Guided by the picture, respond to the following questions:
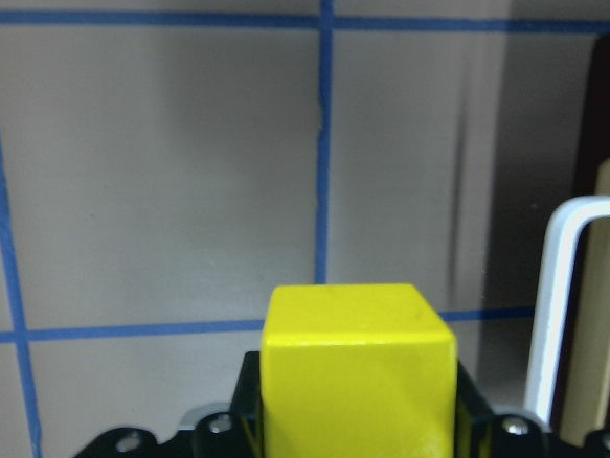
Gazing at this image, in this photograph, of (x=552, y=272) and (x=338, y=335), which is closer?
(x=338, y=335)

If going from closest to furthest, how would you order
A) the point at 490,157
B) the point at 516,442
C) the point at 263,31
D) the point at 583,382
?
the point at 516,442, the point at 583,382, the point at 263,31, the point at 490,157

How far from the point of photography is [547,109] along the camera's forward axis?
39.4 centimetres

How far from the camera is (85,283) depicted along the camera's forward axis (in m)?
0.39

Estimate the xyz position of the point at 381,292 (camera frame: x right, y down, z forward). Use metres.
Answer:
(0.024, 0.020, 0.156)

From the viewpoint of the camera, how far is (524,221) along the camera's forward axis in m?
0.42

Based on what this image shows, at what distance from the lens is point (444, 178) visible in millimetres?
400

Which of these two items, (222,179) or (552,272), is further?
(222,179)

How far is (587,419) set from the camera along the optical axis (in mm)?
294

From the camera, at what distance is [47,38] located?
0.34 m

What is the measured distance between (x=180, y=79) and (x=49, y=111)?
3.75 inches

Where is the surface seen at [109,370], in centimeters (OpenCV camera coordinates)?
(-16.4, 11.9, 41.4)

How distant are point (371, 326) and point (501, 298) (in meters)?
0.35

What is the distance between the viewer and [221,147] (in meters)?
0.37

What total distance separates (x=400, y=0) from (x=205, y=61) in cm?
15.0

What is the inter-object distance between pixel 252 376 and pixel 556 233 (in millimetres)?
190

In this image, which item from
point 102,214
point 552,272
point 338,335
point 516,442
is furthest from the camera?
point 102,214

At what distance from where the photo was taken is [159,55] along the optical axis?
347mm

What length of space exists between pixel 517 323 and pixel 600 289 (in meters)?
0.19

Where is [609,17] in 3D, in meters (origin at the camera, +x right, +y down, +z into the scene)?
(0.240, -0.167, 0.380)

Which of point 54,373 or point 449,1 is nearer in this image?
point 449,1

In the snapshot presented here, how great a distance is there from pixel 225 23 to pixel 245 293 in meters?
0.21

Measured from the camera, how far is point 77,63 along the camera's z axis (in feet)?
1.12
